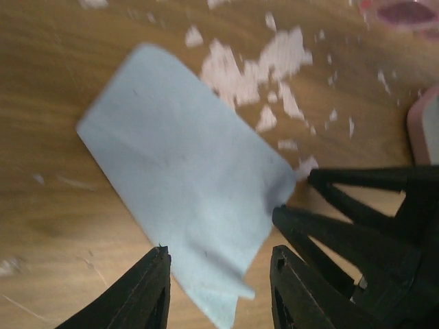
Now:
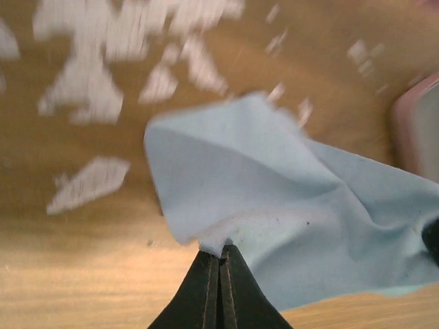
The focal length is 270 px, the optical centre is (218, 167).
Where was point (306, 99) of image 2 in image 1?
[350, 117]
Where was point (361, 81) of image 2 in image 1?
[385, 98]
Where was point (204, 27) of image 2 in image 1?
[290, 75]
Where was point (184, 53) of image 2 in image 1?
[280, 95]
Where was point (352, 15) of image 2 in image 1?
[378, 50]
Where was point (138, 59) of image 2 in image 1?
[254, 103]
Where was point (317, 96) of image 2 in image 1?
[358, 114]
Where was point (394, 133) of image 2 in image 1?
[409, 134]
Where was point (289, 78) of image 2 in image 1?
[341, 103]
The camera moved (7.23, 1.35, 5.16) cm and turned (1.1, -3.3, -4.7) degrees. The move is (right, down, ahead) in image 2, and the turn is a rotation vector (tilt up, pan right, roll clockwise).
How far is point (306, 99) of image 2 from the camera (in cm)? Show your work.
In image 1: (350, 117)
Lens distortion: small
With the camera's turn undone = (350, 117) rotated by (-1.1, 3.3, 4.7) degrees = (373, 133)
Parallax in x = 373 - 306 = 67 px
Pixels from centre = 373 - 218 = 155 px
Depth = (focal length * move right - pixels from centre * move ahead) / parallax = (270 * 7.23 - 155 * 5.16) / 67 = (1952.1 - 799.8) / 67 = 1152.3 / 67 = 17.2 cm
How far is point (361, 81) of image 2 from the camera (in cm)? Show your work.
In image 1: (385, 98)
Lens distortion: small
With the camera's turn undone = (385, 98) rotated by (-1.1, 3.3, 4.7) degrees = (412, 116)
Parallax in x = 412 - 361 = 51 px
Pixels from centre = 412 - 218 = 194 px
Depth = (focal length * move right - pixels from centre * move ahead) / parallax = (270 * 7.23 - 194 * 5.16) / 51 = (1952.1 - 1001.04) / 51 = 951.06 / 51 = 18.6 cm
